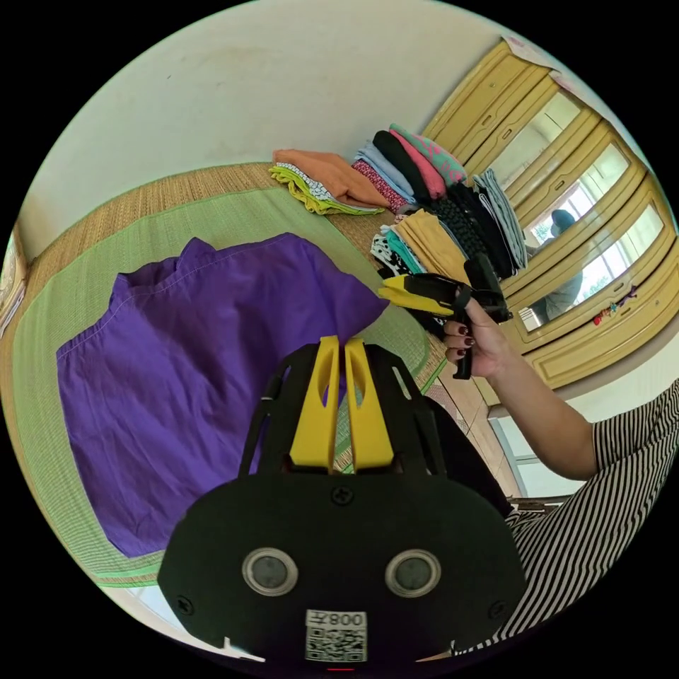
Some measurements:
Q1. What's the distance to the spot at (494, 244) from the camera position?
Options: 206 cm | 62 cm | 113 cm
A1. 62 cm

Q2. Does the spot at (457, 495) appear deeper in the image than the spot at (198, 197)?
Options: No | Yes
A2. No

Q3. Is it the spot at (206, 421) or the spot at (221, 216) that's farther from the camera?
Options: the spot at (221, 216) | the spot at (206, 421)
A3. the spot at (221, 216)

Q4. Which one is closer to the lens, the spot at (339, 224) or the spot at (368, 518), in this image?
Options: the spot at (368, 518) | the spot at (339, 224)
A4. the spot at (368, 518)

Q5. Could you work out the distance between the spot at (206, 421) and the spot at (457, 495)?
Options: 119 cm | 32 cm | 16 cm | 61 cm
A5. 32 cm

